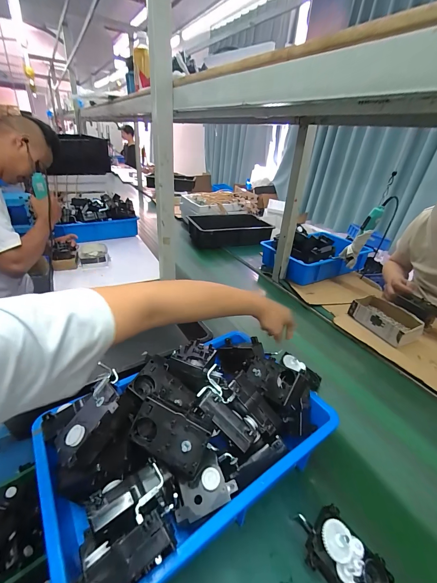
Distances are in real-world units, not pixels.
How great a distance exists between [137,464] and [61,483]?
0.321 ft

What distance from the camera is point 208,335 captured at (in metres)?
0.61

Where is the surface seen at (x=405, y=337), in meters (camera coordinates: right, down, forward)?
(0.541, 0.132, 0.773)

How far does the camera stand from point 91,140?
189.7cm

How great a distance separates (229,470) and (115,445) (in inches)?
6.81

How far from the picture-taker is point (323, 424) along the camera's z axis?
1.428 feet

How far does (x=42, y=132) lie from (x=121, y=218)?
1.410ft

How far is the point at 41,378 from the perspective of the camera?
0.26m

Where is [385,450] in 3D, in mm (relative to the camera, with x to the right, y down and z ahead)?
(314, 299, 504)

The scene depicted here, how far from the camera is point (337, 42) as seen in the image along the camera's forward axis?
9.95 inches

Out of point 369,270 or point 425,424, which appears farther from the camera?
point 369,270

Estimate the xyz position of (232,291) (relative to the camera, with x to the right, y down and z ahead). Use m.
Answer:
(0.026, 0.000, 0.493)

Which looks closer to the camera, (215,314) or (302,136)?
(215,314)

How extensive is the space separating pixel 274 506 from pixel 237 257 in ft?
3.25

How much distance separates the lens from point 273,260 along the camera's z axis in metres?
1.12

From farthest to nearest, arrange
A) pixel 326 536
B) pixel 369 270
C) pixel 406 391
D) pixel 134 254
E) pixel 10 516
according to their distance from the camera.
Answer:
pixel 369 270, pixel 134 254, pixel 10 516, pixel 406 391, pixel 326 536

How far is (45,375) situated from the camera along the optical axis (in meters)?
0.26

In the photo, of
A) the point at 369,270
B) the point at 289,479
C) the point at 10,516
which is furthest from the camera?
the point at 369,270

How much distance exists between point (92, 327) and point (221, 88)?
48.9cm

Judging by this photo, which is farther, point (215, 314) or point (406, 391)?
point (406, 391)

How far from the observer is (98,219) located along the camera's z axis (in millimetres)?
1274

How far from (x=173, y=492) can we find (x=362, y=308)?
2.433 ft

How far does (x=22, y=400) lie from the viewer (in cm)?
25.9
